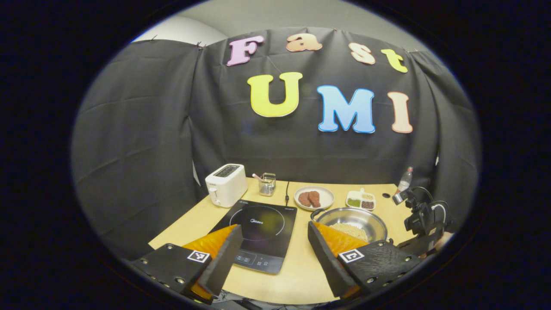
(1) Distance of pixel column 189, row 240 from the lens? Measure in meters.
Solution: Approx. 0.343 m
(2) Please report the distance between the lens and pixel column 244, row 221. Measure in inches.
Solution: Approx. 17.8 in
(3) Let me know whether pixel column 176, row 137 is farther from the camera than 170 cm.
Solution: No
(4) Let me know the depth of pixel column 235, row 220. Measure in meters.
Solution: Approx. 0.455 m
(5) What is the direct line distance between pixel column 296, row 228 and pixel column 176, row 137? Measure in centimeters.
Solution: Approx. 88.0 cm
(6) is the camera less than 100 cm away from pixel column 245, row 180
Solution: Yes
